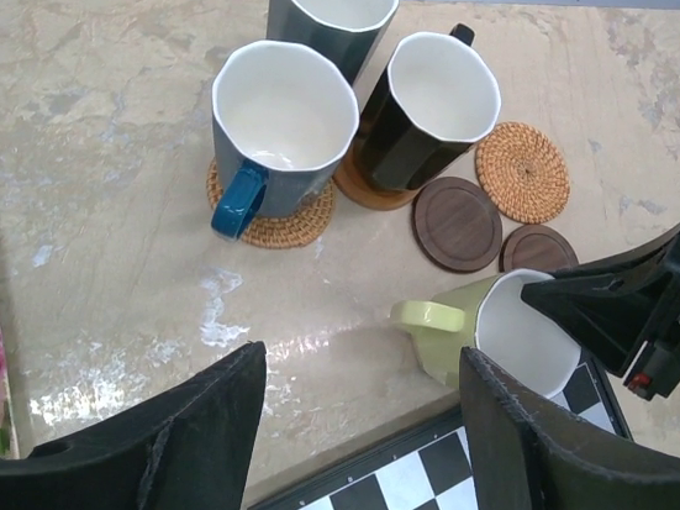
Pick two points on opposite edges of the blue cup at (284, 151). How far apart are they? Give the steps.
Physical size ≈ 11.0 cm
Opposite edges: (284, 217), (286, 43)
Size in the image = √((286 - 284)² + (217 - 43)²) = 174 px
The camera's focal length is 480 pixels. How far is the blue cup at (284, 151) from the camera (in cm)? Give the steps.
Distance from the camera = focal length × physical size / size in the image = 480 × 11.0 / 174 = 30.3 cm
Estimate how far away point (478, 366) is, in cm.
12.2
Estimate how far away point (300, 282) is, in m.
0.37
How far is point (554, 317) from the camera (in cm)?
31.0
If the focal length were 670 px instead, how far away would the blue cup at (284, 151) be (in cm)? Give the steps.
Distance from the camera = focal length × physical size / size in the image = 670 × 11.0 / 174 = 42.4 cm
